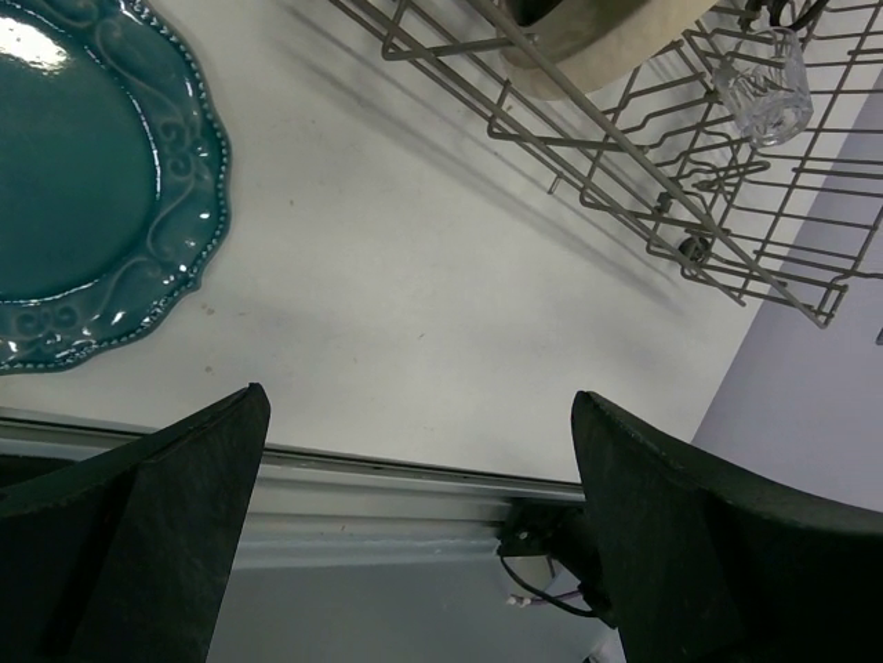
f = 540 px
Q: Would a rightward motion of the gripper carry it away from the teal scalloped plate at (115,152)? Write 1 for yes and 0 for no.
A: 1
Q: In the picture, is the teal scalloped plate at (115,152) further left or further right than the cream round plate at (596,40)?
A: left
Q: Up or down: where is the cream round plate at (596,40) in the image relative to the teal scalloped plate at (115,152)?
A: up
